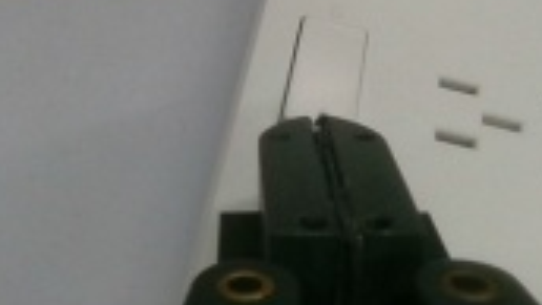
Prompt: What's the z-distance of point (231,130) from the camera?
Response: Approx. 12.1cm

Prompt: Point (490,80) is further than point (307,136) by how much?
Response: Approx. 4.2cm

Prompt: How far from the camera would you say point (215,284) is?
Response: Approx. 7.0cm

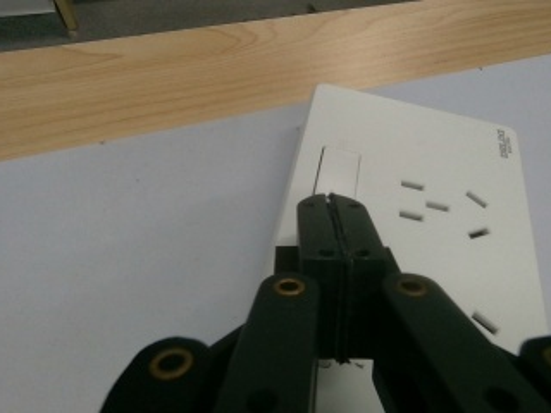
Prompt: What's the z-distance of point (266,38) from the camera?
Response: Approx. 23.9cm

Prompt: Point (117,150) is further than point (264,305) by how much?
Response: Approx. 9.4cm

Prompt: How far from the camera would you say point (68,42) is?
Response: Approx. 113.3cm

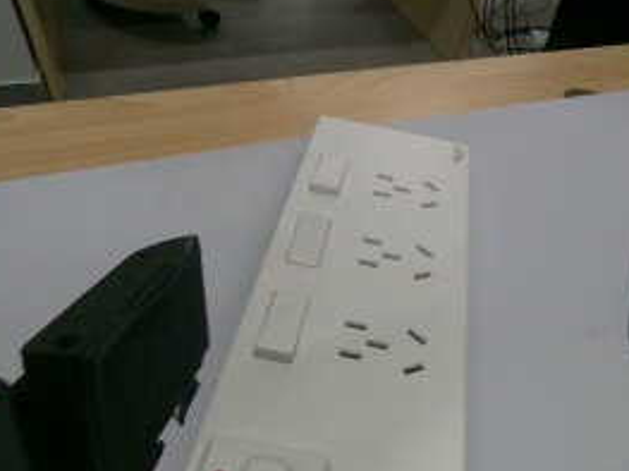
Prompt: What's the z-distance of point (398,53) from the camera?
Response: Approx. 169.5cm

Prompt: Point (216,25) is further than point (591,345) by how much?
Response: Approx. 147.9cm

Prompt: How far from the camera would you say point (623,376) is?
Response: Approx. 21.7cm

